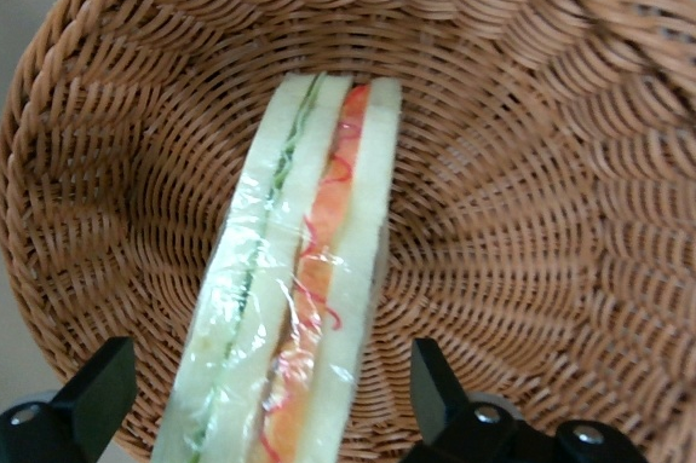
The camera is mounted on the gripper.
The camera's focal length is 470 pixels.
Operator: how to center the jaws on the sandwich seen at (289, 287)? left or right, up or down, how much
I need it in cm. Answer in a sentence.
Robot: Go 0.5 centimeters to the right and 2.8 centimeters up.
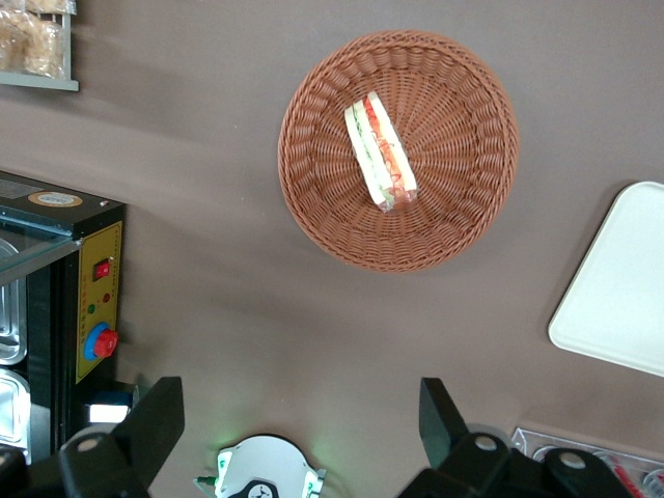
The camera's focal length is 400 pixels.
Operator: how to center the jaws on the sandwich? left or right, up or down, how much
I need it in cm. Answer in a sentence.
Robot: Go 6.6 centimeters to the right and 11.7 centimeters up.
